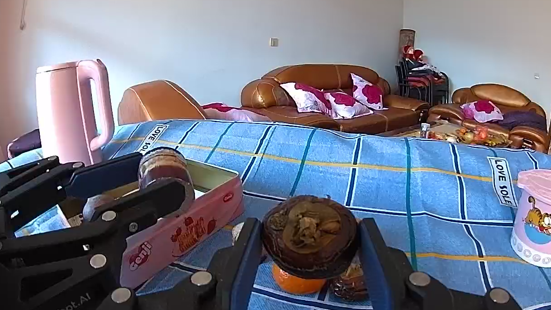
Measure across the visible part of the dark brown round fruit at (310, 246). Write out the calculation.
Actual size ≈ 3.5 cm
Opposite edges: (310, 195), (310, 278)
Size in pixels = 278 − 195 = 83 px
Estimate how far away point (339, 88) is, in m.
3.013
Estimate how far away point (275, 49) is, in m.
2.786
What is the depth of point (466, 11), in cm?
324.0
